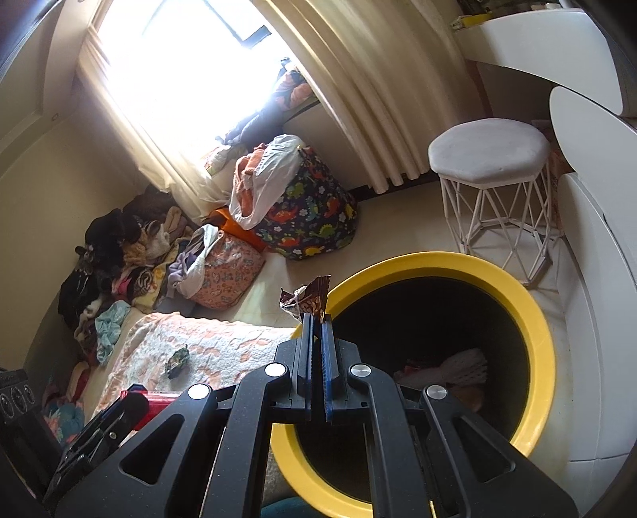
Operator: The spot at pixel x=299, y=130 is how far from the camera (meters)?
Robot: Its depth is about 1.170 meters.
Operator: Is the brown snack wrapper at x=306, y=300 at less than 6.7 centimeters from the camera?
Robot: No
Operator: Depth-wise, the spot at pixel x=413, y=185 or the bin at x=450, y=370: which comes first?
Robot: That would be the bin at x=450, y=370.
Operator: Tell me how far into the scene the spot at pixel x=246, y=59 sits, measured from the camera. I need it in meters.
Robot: Maybe 1.420 meters.
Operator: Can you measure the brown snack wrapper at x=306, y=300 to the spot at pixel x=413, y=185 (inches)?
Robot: Roughly 49.6 inches in a straight line.
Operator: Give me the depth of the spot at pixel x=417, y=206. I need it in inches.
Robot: Looks like 43.5 inches.
